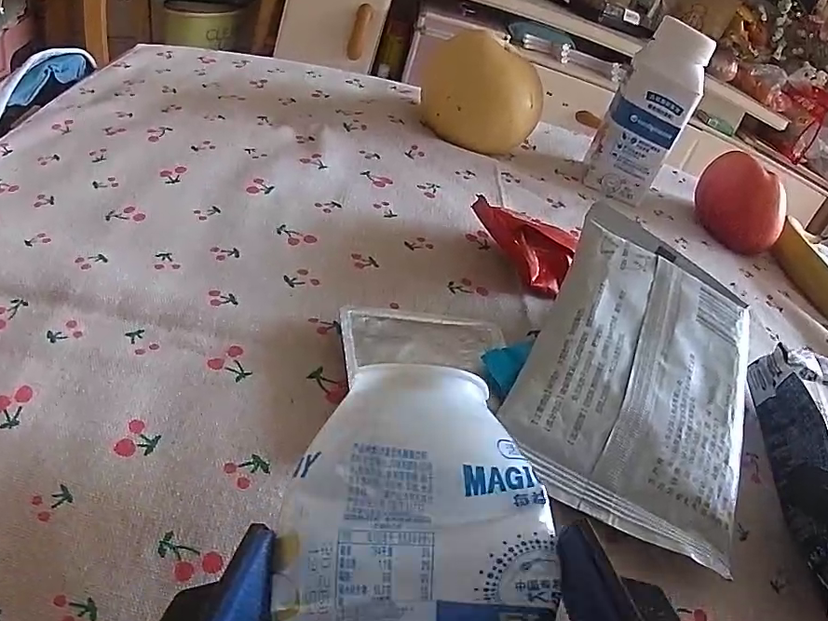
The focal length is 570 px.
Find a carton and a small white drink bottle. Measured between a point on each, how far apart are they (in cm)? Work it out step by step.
Carton: pixel (810, 452), depth: about 20.3 cm
Small white drink bottle: pixel (419, 573), depth: about 10.4 cm
Gap across the image: about 16.9 cm
Depth gap = 20.3 - 10.4 = 9.9 cm
Distance = sqrt(gap across the image^2 + depth gap^2) = sqrt(16.9^2 + 9.9^2) = 19.6 cm
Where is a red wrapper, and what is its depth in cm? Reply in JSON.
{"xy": [531, 242], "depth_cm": 25.3}
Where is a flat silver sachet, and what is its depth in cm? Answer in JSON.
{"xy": [419, 340], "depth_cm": 20.5}
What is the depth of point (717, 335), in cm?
21.2
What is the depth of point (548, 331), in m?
0.196
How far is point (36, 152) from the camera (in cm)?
24.0
